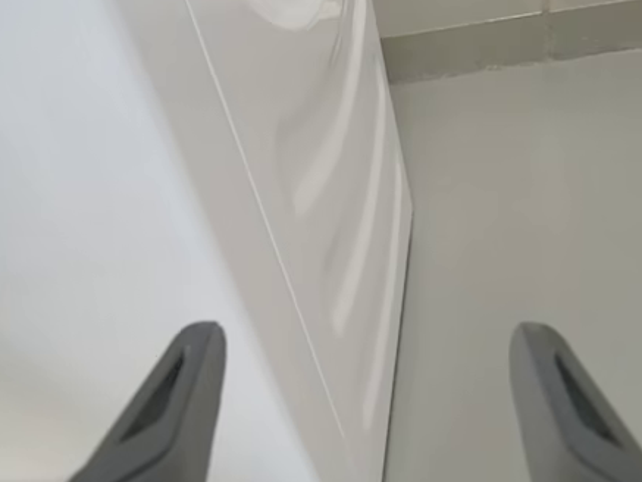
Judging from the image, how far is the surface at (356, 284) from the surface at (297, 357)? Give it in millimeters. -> 150
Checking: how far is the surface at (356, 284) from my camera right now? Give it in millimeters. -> 518
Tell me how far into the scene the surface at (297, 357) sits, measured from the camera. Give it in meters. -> 0.38
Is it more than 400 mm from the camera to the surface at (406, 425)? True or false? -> True
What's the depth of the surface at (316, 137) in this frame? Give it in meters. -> 0.45
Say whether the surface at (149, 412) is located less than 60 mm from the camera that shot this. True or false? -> False
